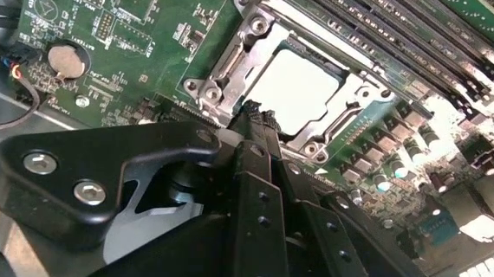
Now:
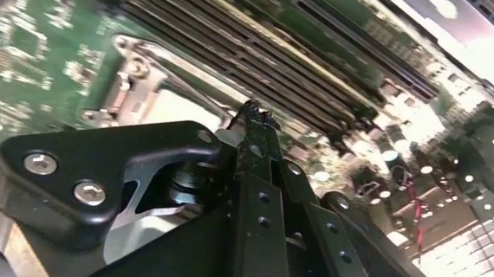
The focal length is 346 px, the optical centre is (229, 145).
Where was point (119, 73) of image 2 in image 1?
[237, 32]
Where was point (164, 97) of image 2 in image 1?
[280, 59]
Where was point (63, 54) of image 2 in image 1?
[173, 14]
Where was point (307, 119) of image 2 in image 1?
[430, 80]
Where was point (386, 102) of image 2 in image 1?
out of view
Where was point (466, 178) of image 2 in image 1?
out of view
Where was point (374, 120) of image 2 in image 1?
out of view
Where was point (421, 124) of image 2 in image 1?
out of view
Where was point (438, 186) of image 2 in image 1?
out of view
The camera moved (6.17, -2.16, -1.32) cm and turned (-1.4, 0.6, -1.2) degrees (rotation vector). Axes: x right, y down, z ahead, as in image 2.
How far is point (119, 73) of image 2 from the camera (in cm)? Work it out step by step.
Match in image 1: (237, 32)
Lens distortion: small
With the camera's turn undone = (237, 32) rotated by (1.4, -0.6, 1.2) degrees = (236, 23)
Disparity in x = 236 - 119 = 117 px
Pixels from centre = 236 - 229 = 7 px
Depth = (focal length * move right - pixels from centre * move ahead) / disparity = (346 * 6.17 - 7 * (-1.32)) / 117 = (2134.82 - (-9.24)) / 117 = 2144.06 / 117 = 18.3 cm
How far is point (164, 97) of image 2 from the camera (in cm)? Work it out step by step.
Match in image 1: (280, 59)
Lens distortion: small
With the camera's turn undone = (280, 59) rotated by (1.4, -0.6, 1.2) degrees = (279, 51)
Disparity in x = 279 - 164 = 115 px
Pixels from centre = 279 - 229 = 50 px
Depth = (focal length * move right - pixels from centre * move ahead) / disparity = (346 * 6.17 - 50 * (-1.32)) / 115 = (2134.82 - (-66)) / 115 = 2200.82 / 115 = 19.1 cm
